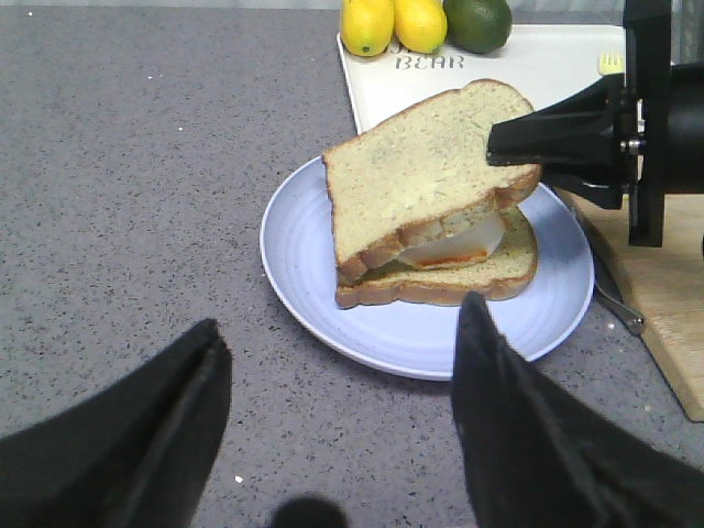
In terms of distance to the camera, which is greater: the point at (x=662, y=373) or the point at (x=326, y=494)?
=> The point at (x=662, y=373)
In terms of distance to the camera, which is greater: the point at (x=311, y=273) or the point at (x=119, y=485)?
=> The point at (x=311, y=273)
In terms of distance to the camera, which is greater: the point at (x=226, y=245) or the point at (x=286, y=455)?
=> The point at (x=226, y=245)
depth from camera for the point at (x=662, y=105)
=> Around 251 millimetres
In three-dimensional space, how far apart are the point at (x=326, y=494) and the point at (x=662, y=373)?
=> Around 218 millimetres
